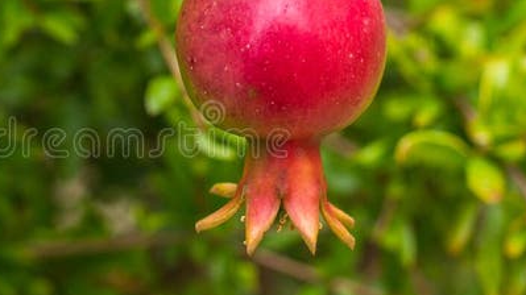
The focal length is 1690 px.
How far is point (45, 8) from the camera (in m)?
0.73
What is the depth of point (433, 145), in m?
0.68
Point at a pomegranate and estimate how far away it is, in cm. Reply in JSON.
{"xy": [282, 65], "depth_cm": 47.2}
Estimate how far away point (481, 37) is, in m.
0.75
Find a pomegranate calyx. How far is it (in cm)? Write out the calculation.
Position in the image: (281, 194)
Endpoints: (211, 191), (353, 220)
Span in pixels = √((353 − 211)² + (220 − 191)²) = 145 px
Physical span ≈ 4.3 cm
Distance = focal length × physical span ÷ span in pixels = 1690 × 4.3 ÷ 145 = 50.1 cm
